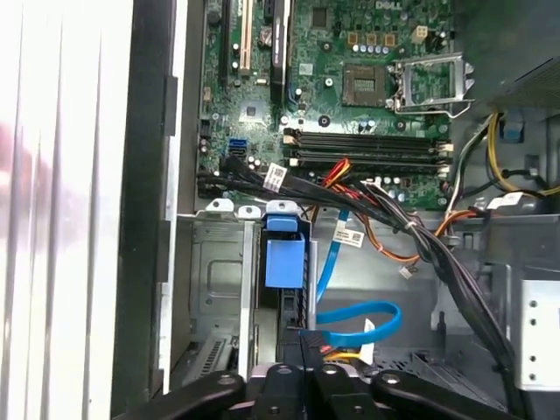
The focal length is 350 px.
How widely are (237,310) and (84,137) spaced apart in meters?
0.232

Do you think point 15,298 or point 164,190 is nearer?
point 164,190

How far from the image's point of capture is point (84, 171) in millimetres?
349

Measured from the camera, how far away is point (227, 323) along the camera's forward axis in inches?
13.35

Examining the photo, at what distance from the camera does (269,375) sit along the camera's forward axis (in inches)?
4.55

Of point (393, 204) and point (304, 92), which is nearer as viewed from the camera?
point (393, 204)

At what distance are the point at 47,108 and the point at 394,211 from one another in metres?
0.350

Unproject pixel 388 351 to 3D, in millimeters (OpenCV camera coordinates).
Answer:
(111, 137, 345)

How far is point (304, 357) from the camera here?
136mm

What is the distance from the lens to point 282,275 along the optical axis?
191 millimetres

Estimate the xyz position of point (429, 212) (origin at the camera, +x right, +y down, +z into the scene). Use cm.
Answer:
(14.9, -0.2, 34.1)

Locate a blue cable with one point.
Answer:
(358,339)

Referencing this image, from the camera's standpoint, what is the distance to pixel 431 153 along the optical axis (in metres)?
0.326

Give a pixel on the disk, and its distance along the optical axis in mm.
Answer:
(284, 262), 192 mm

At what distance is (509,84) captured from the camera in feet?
0.884

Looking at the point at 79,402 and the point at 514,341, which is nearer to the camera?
the point at 514,341

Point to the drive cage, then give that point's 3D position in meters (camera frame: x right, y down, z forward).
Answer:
[218, 288], at (-0.058, 0.073, 0.341)

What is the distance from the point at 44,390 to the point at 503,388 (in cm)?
39.8

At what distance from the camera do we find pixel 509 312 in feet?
0.811

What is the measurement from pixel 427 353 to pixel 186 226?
0.871ft
